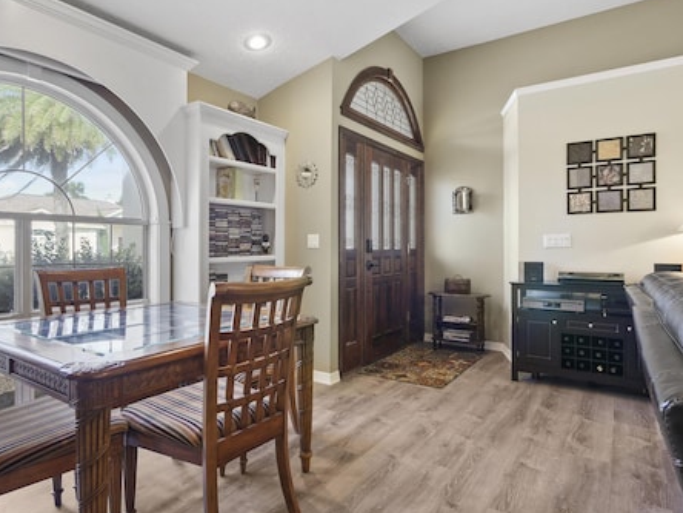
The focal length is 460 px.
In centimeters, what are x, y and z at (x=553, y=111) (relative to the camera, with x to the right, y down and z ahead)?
(187, -129, 407)

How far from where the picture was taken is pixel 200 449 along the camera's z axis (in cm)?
157

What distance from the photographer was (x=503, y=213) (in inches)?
192

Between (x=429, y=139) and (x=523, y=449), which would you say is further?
(x=429, y=139)

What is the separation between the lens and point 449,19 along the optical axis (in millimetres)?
4453

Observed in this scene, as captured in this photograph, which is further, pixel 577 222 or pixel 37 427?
pixel 577 222

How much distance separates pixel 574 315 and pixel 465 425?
55.9 inches

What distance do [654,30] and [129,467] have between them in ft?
17.2

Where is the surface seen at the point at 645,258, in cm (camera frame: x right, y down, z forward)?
(246, 0, 382)

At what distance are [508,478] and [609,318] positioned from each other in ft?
6.08

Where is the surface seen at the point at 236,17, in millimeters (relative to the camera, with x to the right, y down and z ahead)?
(-703, -1591, 2962)

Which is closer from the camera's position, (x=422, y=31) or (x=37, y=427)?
(x=37, y=427)

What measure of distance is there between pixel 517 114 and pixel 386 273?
192 cm

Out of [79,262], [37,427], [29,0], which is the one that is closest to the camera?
[37,427]

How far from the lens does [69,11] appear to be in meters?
2.47

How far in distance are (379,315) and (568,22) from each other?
11.3ft

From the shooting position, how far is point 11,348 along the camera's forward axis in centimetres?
153

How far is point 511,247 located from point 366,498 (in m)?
3.12

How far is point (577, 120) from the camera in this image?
13.1ft

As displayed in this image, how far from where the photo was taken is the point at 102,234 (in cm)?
291

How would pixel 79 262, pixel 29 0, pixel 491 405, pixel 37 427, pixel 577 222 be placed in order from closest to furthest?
1. pixel 37 427
2. pixel 29 0
3. pixel 79 262
4. pixel 491 405
5. pixel 577 222

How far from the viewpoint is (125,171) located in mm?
3038

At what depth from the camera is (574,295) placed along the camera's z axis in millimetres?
3687
